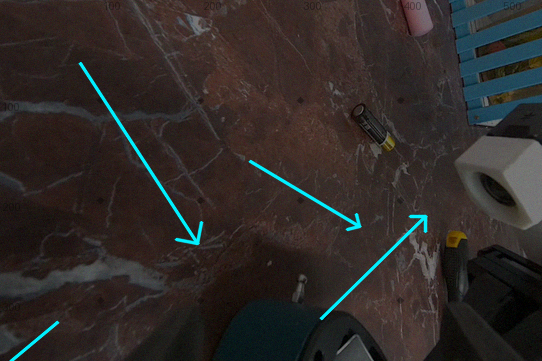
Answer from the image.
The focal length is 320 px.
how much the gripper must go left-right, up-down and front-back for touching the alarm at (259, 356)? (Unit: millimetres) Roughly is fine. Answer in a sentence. I'd say 24 millimetres left, 40 millimetres down and 15 millimetres forward.
